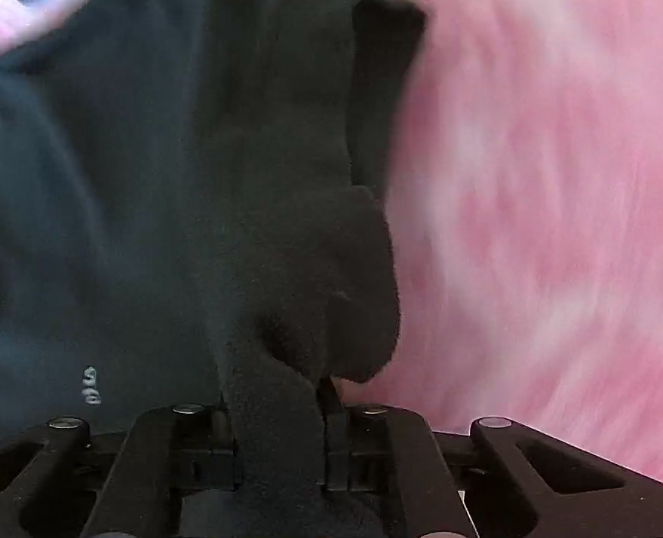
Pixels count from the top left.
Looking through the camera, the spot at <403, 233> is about 11.3 inches away.
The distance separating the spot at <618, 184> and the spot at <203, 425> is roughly 9.5 inches.
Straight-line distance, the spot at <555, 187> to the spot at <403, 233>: 3.3 inches.
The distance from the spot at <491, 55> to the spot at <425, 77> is 1.6 inches.
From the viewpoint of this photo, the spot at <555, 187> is 10.5 inches away.
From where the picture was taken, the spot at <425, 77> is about 12.1 inches away.
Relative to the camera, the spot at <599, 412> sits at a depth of 9.2 inches.
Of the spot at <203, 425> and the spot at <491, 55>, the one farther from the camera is the spot at <491, 55>.
